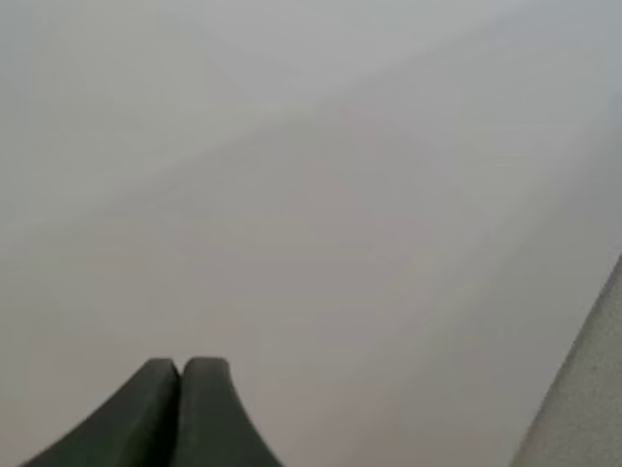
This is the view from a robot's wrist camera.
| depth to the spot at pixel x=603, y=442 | 584 mm |
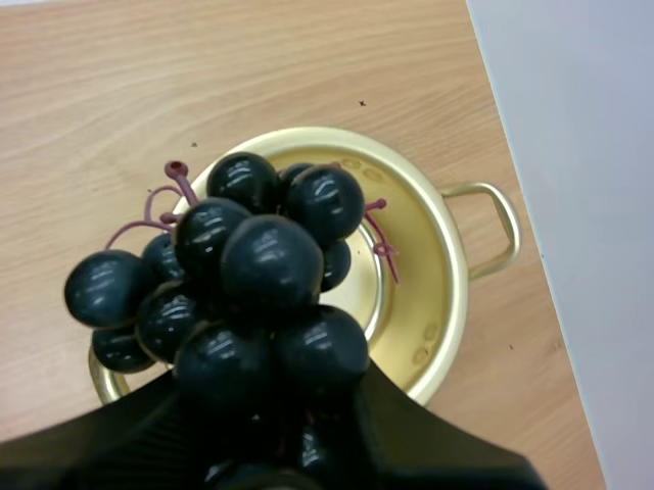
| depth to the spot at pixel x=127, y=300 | 97 mm |
